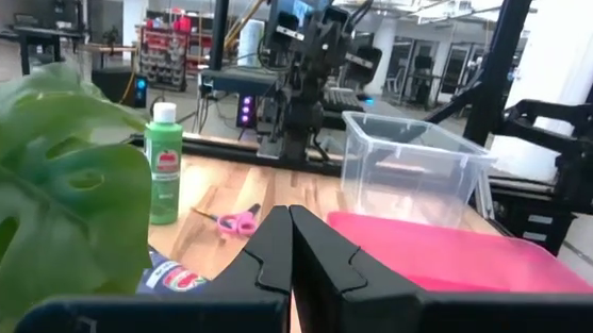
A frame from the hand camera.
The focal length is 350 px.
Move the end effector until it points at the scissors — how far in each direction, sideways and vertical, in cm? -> left 4.1 centimeters / down 19.9 centimeters
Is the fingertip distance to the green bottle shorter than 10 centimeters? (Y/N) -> N
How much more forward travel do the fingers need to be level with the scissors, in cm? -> roughly 33.6 centimeters
